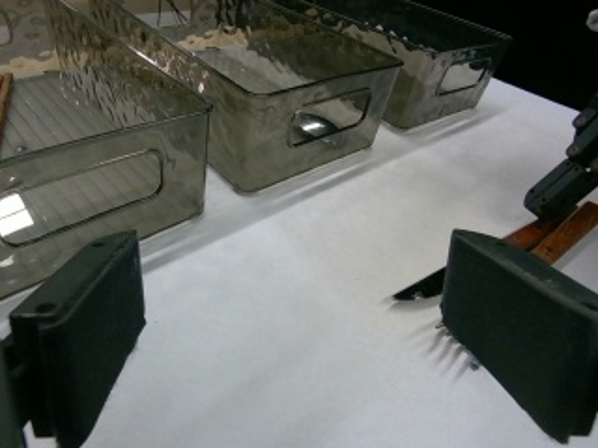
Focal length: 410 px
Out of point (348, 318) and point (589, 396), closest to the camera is point (589, 396).
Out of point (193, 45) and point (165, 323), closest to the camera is point (165, 323).
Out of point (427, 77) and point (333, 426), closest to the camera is point (333, 426).
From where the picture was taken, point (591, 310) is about 0.066 meters away.
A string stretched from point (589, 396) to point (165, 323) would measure 0.174 meters.
